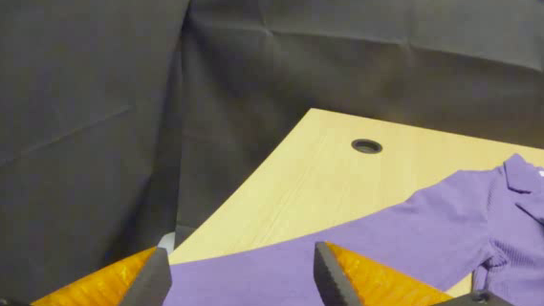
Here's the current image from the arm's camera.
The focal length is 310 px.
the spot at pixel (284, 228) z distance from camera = 25.3 cm
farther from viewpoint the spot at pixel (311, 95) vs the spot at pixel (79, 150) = The spot at pixel (311, 95)
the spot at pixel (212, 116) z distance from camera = 56.0 cm
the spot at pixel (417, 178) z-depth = 32.1 cm
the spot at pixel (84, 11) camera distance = 28.3 cm
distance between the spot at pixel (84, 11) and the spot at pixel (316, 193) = 36.1 cm
